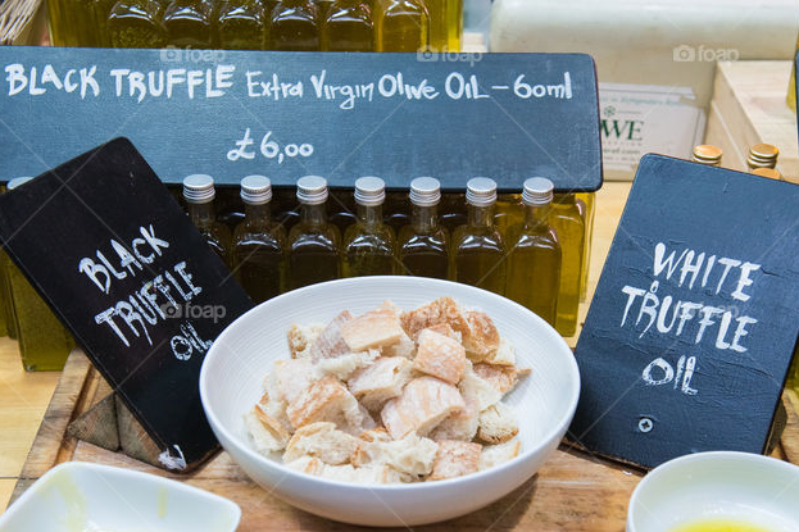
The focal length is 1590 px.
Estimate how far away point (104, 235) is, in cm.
85.8
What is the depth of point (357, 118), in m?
0.97
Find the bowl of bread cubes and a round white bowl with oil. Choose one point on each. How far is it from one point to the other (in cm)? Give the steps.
Bowl of bread cubes: at (389, 396), depth ≈ 82.9 cm
Round white bowl with oil: at (767, 510), depth ≈ 81.9 cm
Difference across the image ≈ 20.3 cm
Depth difference = 82.9 - 81.9 = 1.0 cm
Total distance = √(difference across the image² + depth difference²) = √(20.3² + 1.0²) = 20.3 cm
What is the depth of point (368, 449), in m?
0.80
